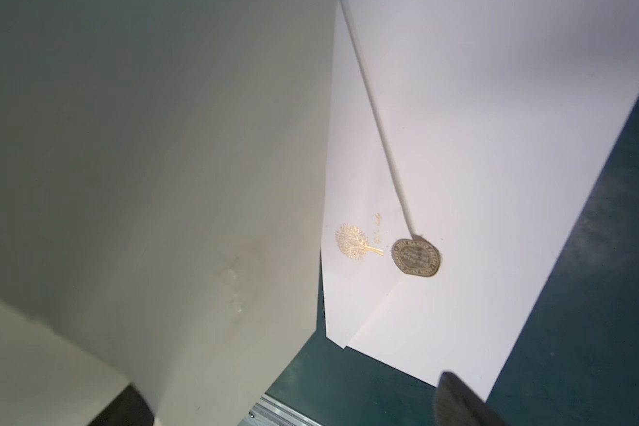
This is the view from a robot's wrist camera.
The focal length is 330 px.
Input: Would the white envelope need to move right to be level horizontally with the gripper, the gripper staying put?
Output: No.
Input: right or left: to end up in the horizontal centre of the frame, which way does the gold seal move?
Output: left
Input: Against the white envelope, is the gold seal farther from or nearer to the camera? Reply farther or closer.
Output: farther
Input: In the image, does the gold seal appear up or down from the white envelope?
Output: down
